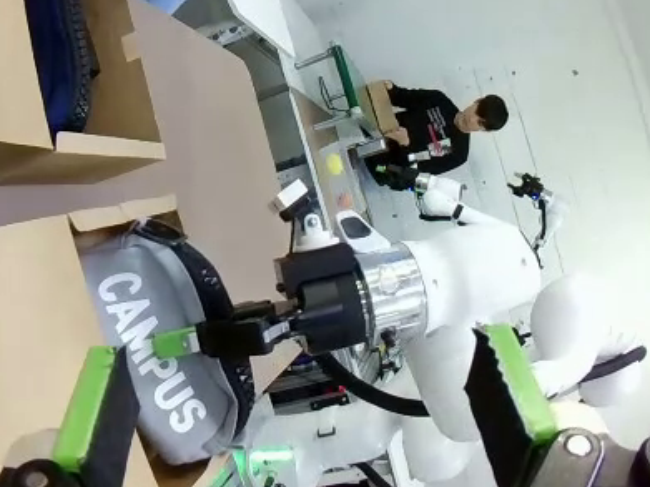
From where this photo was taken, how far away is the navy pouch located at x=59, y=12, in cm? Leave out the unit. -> 42.3
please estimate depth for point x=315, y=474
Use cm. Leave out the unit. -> 106.8
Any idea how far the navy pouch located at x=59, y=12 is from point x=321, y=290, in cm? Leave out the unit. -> 31.3
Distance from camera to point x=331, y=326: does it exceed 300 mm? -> yes
